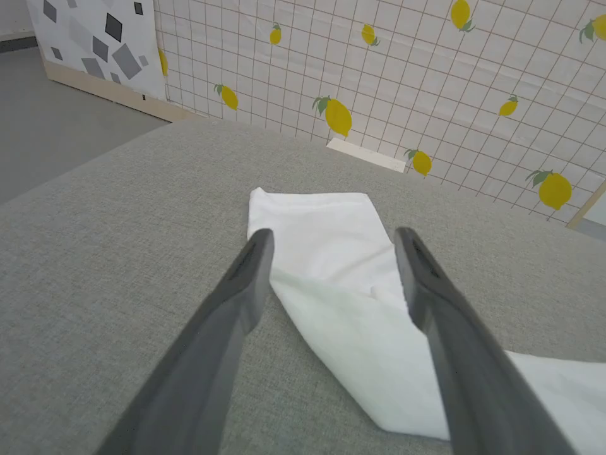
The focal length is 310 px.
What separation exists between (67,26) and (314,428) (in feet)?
4.55

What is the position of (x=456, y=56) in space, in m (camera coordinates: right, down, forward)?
(0.346, -0.388, 0.668)

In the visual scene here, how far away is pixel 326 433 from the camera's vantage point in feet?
0.49

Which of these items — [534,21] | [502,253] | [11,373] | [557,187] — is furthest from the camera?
[557,187]

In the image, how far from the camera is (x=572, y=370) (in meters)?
0.18

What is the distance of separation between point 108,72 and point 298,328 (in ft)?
4.11

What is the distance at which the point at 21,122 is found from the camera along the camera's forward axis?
3.236ft

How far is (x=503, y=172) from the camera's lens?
774mm

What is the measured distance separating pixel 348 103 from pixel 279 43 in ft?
0.78

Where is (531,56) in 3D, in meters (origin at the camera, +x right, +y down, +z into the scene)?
(0.487, -0.366, 0.612)

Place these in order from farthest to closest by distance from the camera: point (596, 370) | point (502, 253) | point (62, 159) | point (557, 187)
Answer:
1. point (62, 159)
2. point (557, 187)
3. point (502, 253)
4. point (596, 370)

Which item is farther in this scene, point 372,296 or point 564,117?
point 564,117

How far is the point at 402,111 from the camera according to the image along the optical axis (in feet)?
2.58

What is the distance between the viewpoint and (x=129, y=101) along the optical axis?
1.11 m

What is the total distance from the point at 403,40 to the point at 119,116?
95.7cm

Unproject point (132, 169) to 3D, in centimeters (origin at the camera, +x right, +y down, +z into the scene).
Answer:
(-15.6, -5.3, 29.1)

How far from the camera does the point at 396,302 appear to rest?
20.4cm

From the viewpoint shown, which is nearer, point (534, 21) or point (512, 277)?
point (512, 277)

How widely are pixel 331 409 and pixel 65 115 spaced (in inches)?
51.05

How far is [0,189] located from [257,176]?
0.85 metres

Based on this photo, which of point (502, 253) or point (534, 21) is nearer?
point (502, 253)

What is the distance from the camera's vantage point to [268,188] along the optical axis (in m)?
0.29

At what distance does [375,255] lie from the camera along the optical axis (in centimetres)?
23.8
